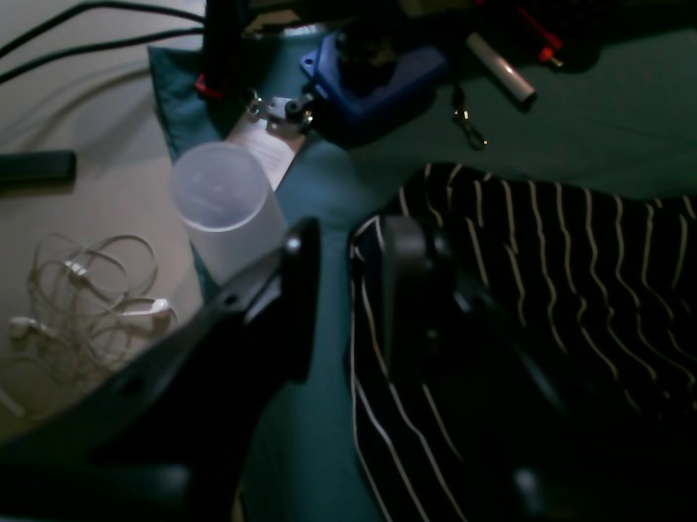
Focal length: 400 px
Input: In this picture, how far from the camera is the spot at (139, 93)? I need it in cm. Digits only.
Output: 40
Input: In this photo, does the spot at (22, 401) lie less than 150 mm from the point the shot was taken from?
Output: nope
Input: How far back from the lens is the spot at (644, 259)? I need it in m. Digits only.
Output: 0.36
